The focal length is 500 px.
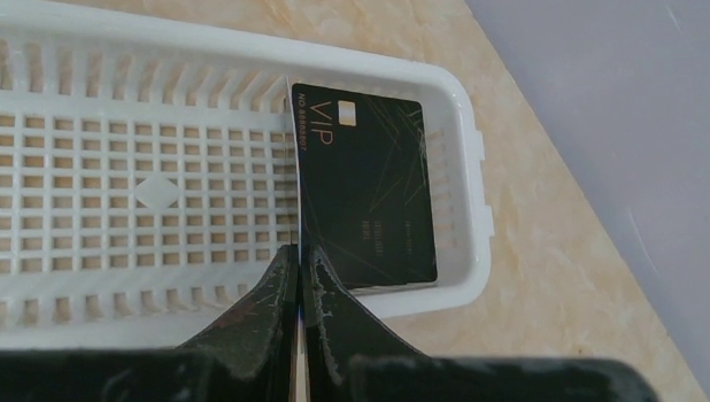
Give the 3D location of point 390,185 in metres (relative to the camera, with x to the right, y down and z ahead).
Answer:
(0.015, -0.007, 0.225)

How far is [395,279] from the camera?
21.8cm

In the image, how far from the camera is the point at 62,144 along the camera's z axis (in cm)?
17.5

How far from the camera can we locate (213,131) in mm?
205

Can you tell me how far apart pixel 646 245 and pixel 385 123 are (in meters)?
0.217

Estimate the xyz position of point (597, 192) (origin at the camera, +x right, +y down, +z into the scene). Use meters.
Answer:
(0.157, -0.006, 0.335)

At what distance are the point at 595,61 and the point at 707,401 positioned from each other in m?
0.262

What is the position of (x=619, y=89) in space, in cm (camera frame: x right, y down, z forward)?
(14.7, -6.3, 28.7)

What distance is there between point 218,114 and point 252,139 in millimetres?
18

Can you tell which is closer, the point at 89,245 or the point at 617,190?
the point at 89,245

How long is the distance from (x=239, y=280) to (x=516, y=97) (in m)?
0.210

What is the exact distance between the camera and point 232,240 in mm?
202

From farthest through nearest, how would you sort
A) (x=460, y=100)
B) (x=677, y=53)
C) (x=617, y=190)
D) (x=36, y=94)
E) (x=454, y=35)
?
(x=617, y=190) → (x=454, y=35) → (x=677, y=53) → (x=460, y=100) → (x=36, y=94)

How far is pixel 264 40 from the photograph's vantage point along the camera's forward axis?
18.1 centimetres

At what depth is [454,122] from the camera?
9.13 inches

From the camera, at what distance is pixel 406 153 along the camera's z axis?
0.761 ft

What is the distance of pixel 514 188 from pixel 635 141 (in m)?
0.075

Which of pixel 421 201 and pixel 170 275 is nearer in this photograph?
pixel 170 275

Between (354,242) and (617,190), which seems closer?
(354,242)

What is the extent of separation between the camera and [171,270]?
0.614ft

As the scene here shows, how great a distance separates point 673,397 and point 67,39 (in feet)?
1.344

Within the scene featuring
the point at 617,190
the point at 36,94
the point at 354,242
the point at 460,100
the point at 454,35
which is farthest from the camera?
the point at 617,190

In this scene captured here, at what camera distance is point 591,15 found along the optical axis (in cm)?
27.2
